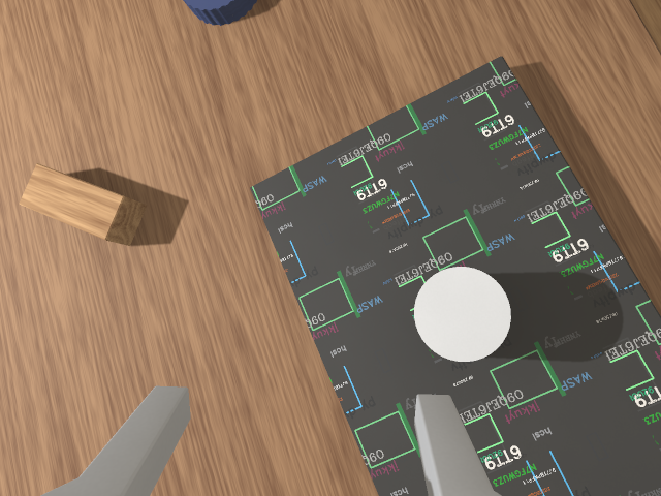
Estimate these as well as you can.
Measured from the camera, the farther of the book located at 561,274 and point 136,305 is point 136,305.
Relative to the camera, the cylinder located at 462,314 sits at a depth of 20.0 cm.
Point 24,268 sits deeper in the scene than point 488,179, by 7.9 cm.
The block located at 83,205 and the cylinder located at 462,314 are 23.3 cm apart.
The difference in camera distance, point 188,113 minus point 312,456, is 5.3 cm.
